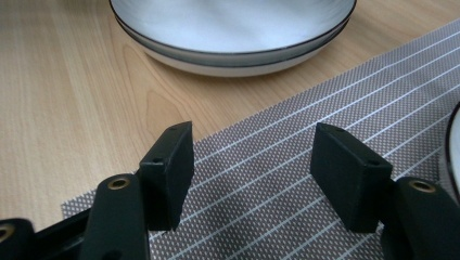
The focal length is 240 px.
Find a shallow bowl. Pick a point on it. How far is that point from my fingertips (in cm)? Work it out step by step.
Where the fingertips would meet: at (248, 147), depth ~ 11.2 cm
Shallow bowl: at (233, 33), depth ~ 18.2 cm
Forward = object depth - fingertip depth = 18.2 - 11.2 = 7.0 cm
Right of the fingertips ~ -0.5 cm
Down from the fingertips ~ -8.4 cm
Straight-line distance = sqrt(forward**2 + right**2 + down**2) = sqrt(7.0**2 + (-0.5)**2 + (-8.4)**2) = 10.9 cm
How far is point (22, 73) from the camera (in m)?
0.174
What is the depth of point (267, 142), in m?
0.142
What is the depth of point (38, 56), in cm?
18.4
